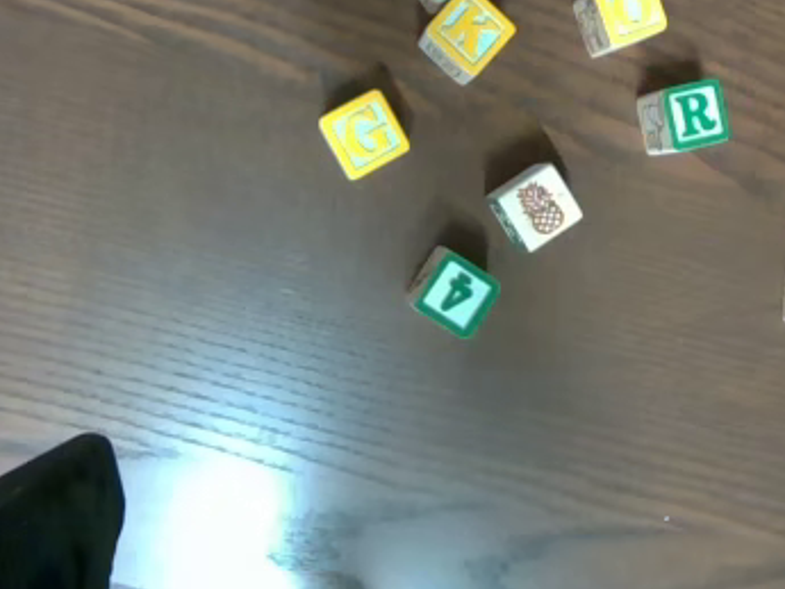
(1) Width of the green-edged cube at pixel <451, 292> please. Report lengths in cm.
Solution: about 4 centimetres
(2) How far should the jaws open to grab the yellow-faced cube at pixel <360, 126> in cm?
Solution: about 3 centimetres
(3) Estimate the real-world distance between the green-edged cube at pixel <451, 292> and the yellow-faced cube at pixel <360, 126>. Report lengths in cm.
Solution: about 8 centimetres
